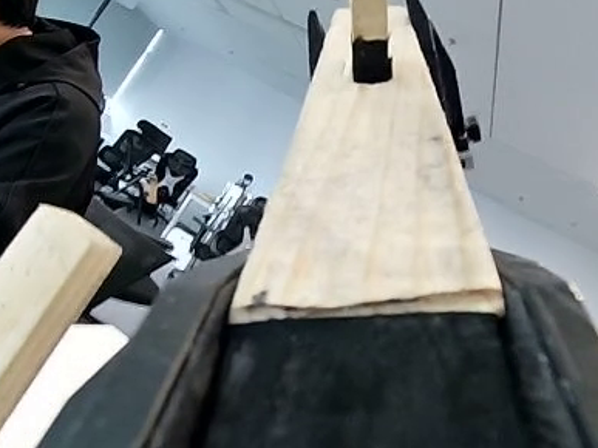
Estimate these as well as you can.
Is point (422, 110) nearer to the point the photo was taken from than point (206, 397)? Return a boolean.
false

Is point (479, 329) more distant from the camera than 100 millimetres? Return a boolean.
false

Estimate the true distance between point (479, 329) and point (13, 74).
It comes to 877 millimetres.

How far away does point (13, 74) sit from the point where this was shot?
Point (13, 74) sits about 773 millimetres away.

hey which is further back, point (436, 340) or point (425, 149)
point (425, 149)

